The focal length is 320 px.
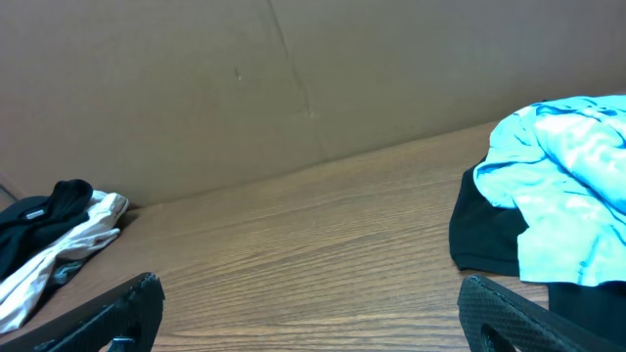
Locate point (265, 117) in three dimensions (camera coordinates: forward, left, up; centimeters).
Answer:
(61.1, 8.6, 10.9)

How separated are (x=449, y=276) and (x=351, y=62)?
0.378m

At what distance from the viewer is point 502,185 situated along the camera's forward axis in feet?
1.231

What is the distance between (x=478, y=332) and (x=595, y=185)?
322 mm

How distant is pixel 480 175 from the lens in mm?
400

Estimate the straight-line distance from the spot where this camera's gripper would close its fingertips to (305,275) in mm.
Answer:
297

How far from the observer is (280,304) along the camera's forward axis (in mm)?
351

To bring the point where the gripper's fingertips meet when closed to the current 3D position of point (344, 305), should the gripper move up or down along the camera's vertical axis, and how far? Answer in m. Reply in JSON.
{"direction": "down", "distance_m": 0.098}

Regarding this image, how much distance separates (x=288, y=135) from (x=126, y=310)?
22.07 inches

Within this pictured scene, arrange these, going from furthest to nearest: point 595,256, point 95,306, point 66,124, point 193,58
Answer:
1. point 66,124
2. point 193,58
3. point 595,256
4. point 95,306

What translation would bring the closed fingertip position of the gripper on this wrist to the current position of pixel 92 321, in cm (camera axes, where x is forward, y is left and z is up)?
(-2.9, 4.6, 0.4)

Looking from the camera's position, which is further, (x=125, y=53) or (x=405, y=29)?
(x=125, y=53)

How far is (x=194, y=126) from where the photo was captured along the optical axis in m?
0.640

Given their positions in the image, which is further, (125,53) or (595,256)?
(125,53)

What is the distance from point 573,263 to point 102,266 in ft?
2.265

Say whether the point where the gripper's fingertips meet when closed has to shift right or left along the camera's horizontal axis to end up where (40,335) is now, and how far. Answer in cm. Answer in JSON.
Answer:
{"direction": "left", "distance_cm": 5.0}

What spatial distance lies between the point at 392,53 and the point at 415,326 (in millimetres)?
420

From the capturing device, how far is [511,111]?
556 mm

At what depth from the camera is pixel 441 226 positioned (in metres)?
0.373

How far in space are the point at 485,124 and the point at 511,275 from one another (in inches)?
13.87

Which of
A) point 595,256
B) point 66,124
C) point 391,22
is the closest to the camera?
point 595,256

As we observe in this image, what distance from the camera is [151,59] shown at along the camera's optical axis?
1.888 ft

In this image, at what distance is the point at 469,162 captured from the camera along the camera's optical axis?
1.545 feet

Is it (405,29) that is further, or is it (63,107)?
(63,107)

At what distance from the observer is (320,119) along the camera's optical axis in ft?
1.975

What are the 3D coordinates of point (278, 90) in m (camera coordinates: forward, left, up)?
(0.580, 0.058, 0.154)

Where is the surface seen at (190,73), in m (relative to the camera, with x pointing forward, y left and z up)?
(0.581, 0.221, 0.186)
